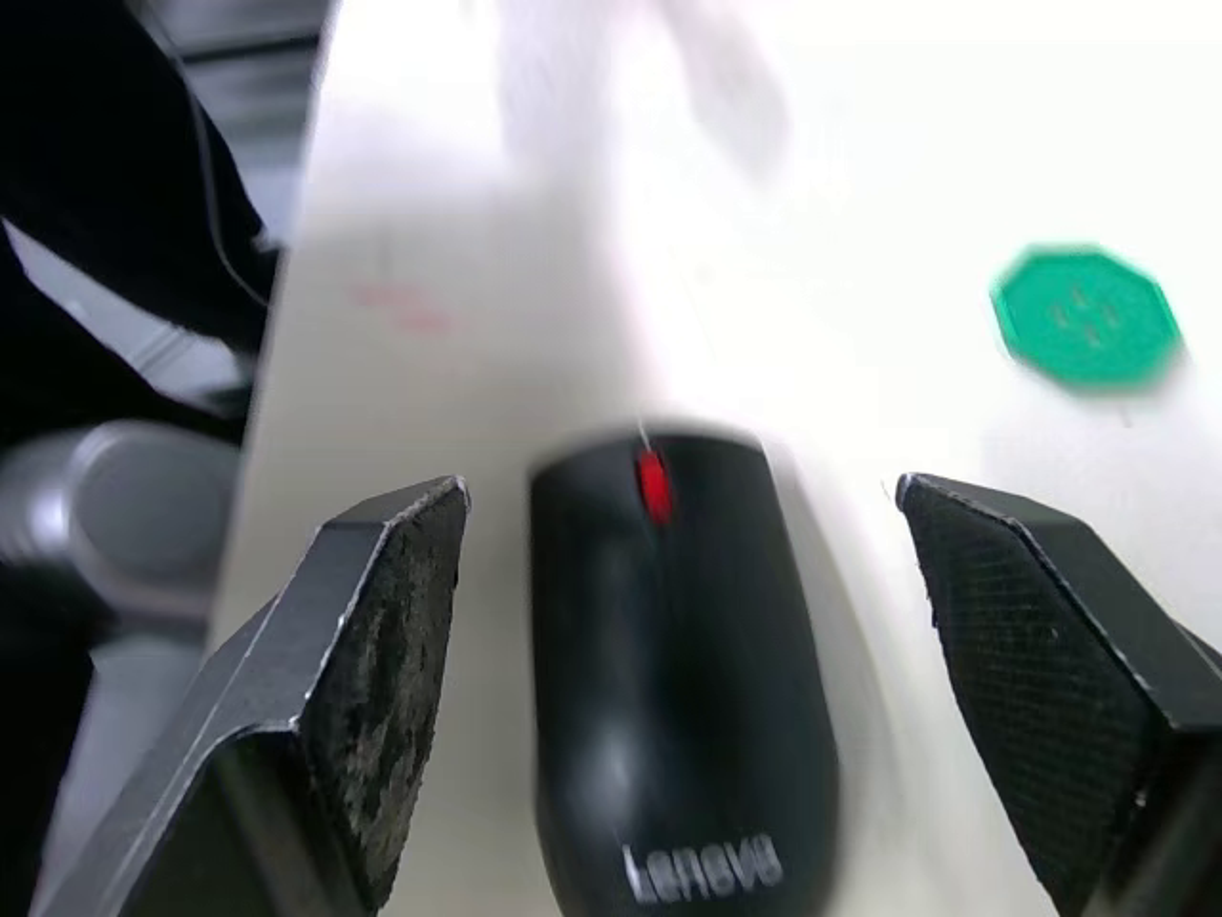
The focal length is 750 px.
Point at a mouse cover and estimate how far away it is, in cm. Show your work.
Position in the image: (684, 631)
Opposite edges: (532, 676), (819, 670)
Span in the image = √((819 − 532)² + (676 − 670)²) = 287 px
Actual span ≈ 5.8 cm
Depth = focal length × actual span / span in the image = 750 × 5.8 / 287 = 15.2 cm
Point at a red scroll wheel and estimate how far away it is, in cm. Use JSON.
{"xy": [653, 486], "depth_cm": 16.2}
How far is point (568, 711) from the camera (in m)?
0.14
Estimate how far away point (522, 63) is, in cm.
27.4
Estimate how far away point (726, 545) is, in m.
0.16
